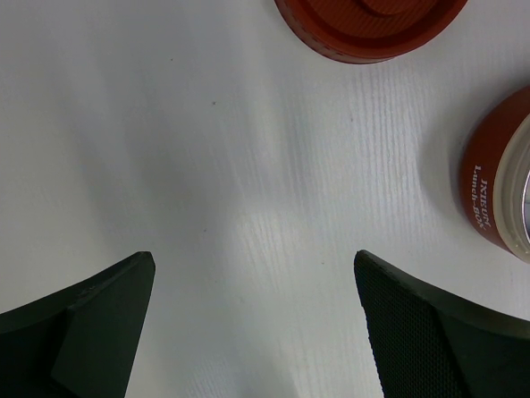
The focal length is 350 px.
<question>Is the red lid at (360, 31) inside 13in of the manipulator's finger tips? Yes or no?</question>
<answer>Yes</answer>
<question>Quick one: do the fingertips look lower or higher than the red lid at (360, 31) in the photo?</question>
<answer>Lower</answer>
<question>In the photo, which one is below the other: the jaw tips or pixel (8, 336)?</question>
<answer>Pixel (8, 336)</answer>
